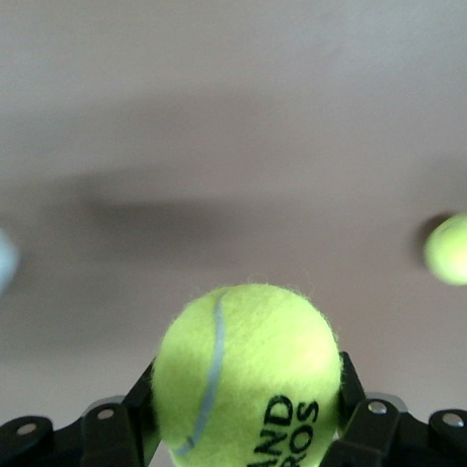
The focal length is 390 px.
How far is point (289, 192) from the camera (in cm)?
41.8
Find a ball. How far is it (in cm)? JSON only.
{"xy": [247, 368], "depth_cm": 10.9}
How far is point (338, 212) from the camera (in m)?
0.429
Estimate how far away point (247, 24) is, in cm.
35.7
